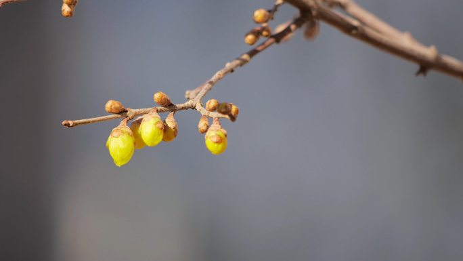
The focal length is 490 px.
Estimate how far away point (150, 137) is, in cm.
13.6
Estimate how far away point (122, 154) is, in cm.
13.7
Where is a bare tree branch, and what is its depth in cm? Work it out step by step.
Pixel: (200, 92)
Opposite edges: (68, 127), (306, 19)
Size in pixels = √((306 − 68)² + (127 − 19)²) = 261 px
Real size ≈ 8.2 cm
Distance = focal length × real size ÷ size in pixels = 490 × 8.2 ÷ 261 = 15.4 cm
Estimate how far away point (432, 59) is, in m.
0.19
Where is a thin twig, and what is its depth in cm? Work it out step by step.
Pixel: (243, 60)
Opposite edges: (187, 98), (305, 17)
Size in pixels = √((305 − 187)² + (98 − 17)²) = 143 px
Real size ≈ 4.8 cm
Distance = focal length × real size ÷ size in pixels = 490 × 4.8 ÷ 143 = 16.4 cm
